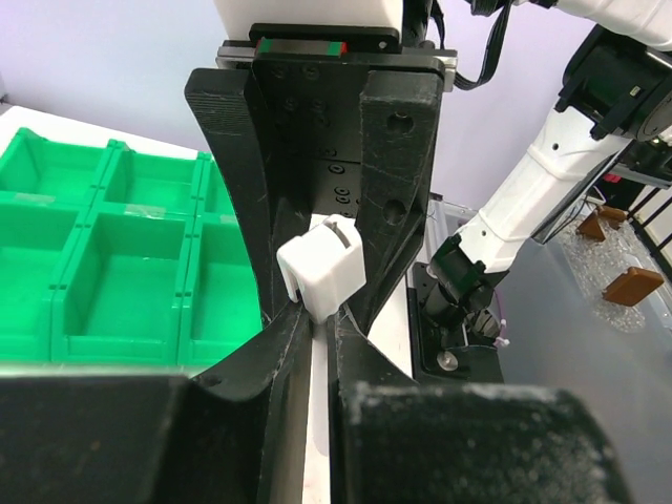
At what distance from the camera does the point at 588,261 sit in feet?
2.690

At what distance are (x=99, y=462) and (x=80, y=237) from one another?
0.509m

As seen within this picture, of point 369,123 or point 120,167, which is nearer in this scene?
point 369,123

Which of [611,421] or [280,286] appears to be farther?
[611,421]

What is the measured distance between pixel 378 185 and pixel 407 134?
2.1 cm

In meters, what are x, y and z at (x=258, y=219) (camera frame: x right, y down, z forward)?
(-0.029, -0.014, 0.161)

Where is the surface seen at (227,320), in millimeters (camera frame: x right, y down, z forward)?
(-135, 81, 524)

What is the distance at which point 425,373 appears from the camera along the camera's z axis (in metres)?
0.549

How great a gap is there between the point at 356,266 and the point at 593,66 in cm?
38.0

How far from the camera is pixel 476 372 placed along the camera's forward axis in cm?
57.2

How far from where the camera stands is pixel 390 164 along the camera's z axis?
135mm

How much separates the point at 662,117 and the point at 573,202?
437 mm

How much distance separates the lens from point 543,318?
68.6 centimetres

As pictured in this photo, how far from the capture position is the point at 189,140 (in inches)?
30.63

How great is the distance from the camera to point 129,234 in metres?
0.521

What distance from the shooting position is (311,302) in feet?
0.390

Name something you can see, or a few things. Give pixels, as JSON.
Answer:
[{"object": "toothbrush", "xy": [315, 420]}]

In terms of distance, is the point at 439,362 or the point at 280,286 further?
the point at 439,362
